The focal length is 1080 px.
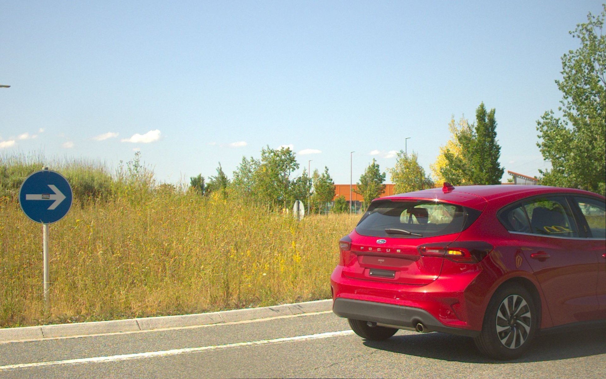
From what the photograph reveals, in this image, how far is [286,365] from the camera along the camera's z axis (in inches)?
346

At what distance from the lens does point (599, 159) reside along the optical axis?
2091 inches

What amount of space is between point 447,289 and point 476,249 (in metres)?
0.46

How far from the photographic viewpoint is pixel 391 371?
8.54 m

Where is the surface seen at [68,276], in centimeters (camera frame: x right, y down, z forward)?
(-288, 112, 1341)

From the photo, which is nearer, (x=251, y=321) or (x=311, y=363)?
(x=311, y=363)

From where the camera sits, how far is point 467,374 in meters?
8.46

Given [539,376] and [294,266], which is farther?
[294,266]

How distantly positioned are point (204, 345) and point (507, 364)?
282 cm

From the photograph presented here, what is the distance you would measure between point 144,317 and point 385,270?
11.8ft

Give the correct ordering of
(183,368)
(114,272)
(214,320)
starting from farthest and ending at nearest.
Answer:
(114,272) → (214,320) → (183,368)

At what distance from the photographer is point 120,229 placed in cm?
1591

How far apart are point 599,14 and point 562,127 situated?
562cm

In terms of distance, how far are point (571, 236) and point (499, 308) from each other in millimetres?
1221

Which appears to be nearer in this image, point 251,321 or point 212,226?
point 251,321

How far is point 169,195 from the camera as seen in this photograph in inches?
764

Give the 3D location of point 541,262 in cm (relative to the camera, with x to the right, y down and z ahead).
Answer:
(201, 64, 903)

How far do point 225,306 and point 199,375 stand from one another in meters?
3.75

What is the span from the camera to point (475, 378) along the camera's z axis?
8.39 meters

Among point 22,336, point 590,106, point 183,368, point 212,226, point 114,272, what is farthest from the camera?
point 590,106

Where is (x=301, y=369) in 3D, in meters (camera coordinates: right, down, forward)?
(0.00, 1.46, 8.63)

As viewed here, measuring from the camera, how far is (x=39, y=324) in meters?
11.0

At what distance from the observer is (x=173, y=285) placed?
482 inches
